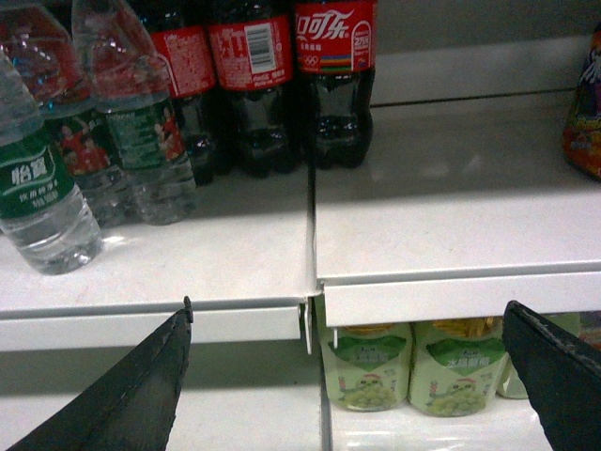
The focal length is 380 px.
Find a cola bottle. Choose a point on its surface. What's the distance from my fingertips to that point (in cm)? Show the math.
Where the fingertips would meet: at (341, 317), depth ≈ 10.1 cm
Cola bottle: at (334, 30), depth ≈ 32.8 cm
Ahead = object depth - fingertip depth = 32.8 - 10.1 = 22.7 cm
Right of the fingertips ≈ 1.4 cm
Down from the fingertips ≈ -20.0 cm
Total distance = sqrt(ahead^2 + right^2 + down^2) = sqrt(22.7^2 + 1.4^2 + (-20.0)^2) = 30.3 cm
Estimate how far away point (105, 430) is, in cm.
6.3
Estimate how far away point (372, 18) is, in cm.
33.6
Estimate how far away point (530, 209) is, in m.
0.325
